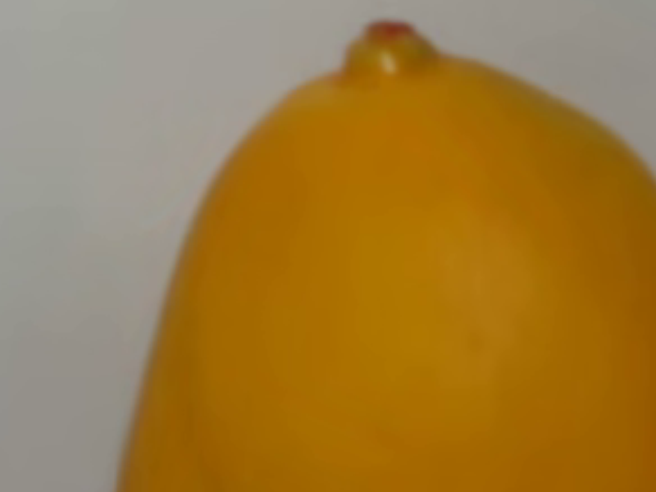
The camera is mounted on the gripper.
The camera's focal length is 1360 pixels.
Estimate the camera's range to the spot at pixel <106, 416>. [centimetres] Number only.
18.9
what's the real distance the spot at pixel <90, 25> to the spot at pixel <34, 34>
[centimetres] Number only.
0.7
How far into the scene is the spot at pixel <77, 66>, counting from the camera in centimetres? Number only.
18.2
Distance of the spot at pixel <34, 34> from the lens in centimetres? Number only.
18.2
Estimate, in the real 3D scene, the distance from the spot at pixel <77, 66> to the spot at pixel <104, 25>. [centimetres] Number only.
0.6
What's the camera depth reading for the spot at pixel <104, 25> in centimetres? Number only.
18.1
